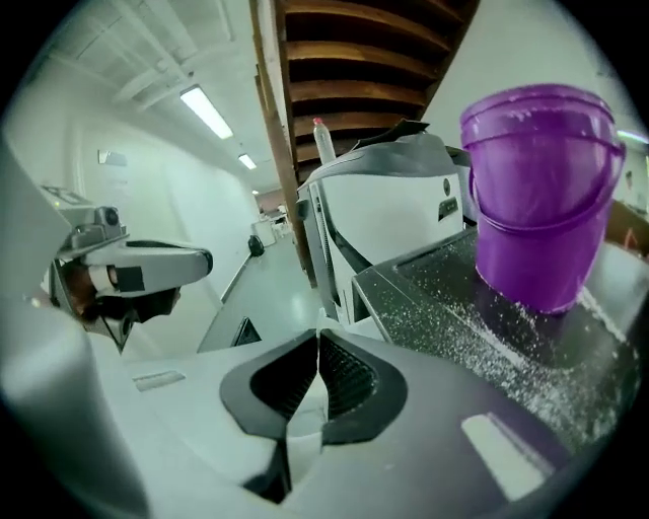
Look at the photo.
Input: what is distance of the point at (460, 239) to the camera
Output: That's 200 millimetres.
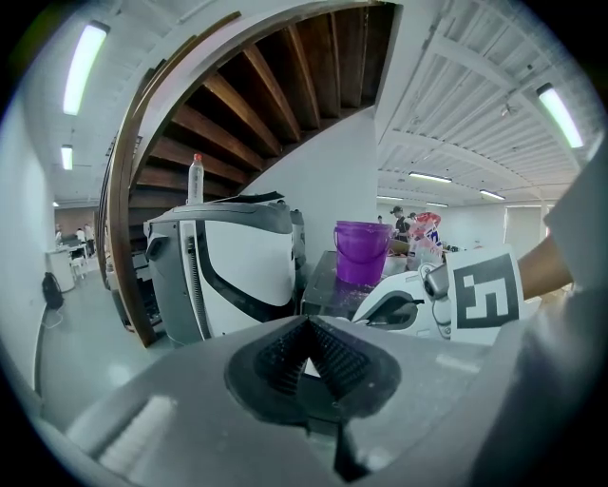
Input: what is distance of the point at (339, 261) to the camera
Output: That's 400 millimetres.
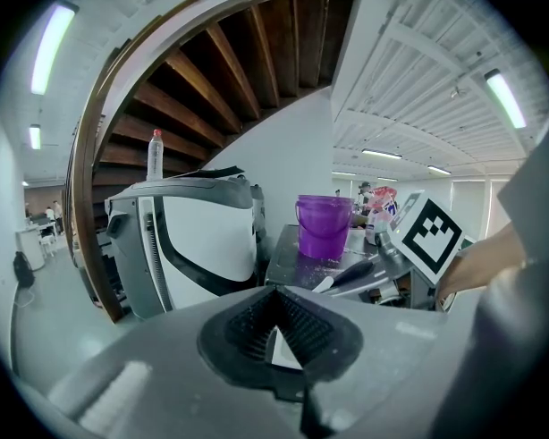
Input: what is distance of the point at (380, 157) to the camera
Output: That's 3067 millimetres.
